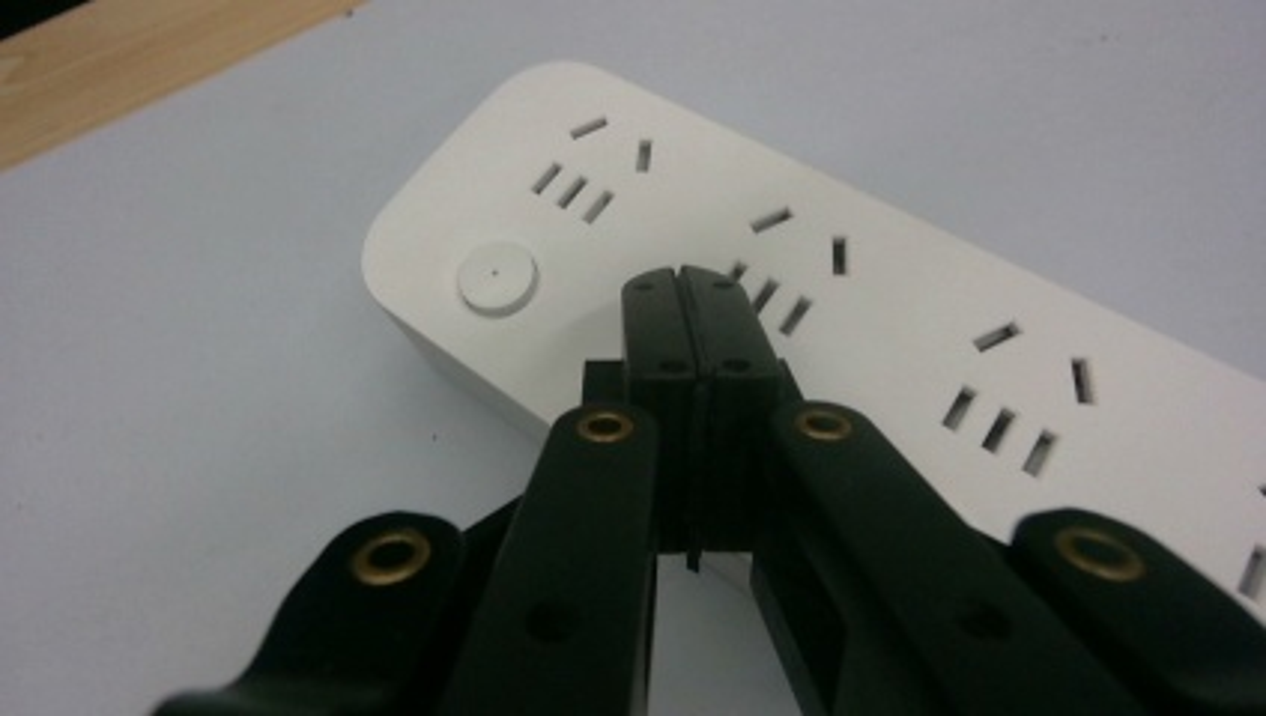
Compared with the white plastic power strip, the round button sits to the left in the photo.
Vertical direction in the photo, the round button to the white plastic power strip: down.
